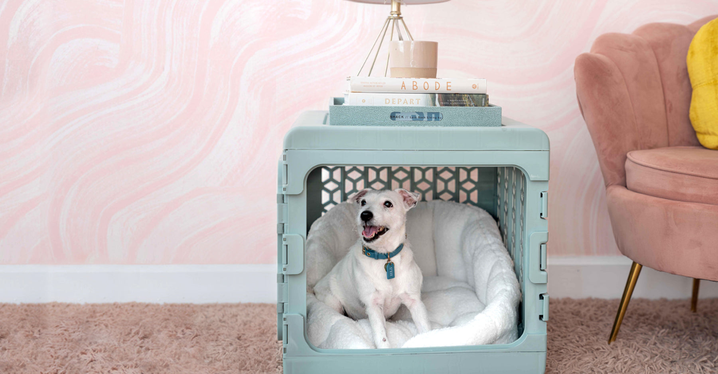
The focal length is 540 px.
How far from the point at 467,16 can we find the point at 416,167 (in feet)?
1.74

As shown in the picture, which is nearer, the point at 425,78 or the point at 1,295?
the point at 425,78

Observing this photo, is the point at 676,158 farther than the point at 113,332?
No

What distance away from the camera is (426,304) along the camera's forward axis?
54.5 inches

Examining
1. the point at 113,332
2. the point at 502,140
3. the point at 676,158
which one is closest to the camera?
the point at 502,140

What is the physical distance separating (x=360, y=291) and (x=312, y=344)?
19cm

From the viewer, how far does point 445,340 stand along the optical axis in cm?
108

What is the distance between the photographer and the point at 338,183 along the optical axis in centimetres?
164

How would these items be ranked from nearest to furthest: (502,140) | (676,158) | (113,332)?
(502,140), (676,158), (113,332)

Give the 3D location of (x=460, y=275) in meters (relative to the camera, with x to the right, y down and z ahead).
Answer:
(0.29, 0.25, 1.52)

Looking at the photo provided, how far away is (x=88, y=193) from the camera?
178cm

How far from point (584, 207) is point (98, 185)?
166 centimetres

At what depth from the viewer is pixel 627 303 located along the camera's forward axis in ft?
4.86

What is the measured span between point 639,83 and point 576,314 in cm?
74

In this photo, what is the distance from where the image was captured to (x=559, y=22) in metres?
1.78

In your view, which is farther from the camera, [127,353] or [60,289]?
[60,289]

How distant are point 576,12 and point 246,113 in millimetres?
1144

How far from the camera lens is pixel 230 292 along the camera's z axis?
6.07 feet

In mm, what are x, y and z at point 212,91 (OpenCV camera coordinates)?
(-480, -312, 1752)

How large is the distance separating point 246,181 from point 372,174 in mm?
435

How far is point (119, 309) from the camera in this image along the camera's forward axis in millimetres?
1741

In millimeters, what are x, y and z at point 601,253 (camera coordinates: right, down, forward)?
(862, 237, 1904)

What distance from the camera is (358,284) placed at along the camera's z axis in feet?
4.08
